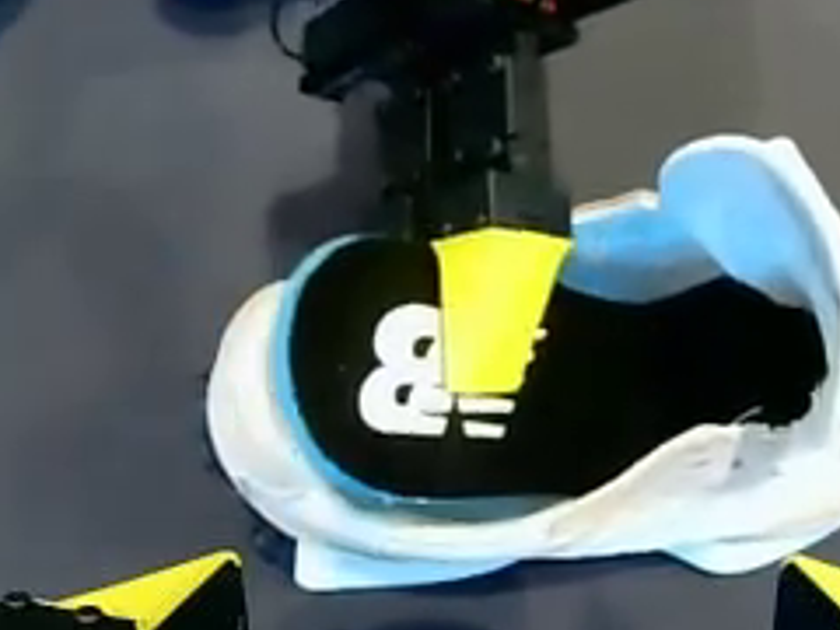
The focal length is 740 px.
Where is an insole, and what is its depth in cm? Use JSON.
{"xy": [624, 376], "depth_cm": 18.0}
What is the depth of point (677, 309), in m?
0.188
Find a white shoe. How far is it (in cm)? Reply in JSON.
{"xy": [733, 498], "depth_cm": 19.9}
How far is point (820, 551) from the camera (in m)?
0.264
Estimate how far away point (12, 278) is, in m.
0.277
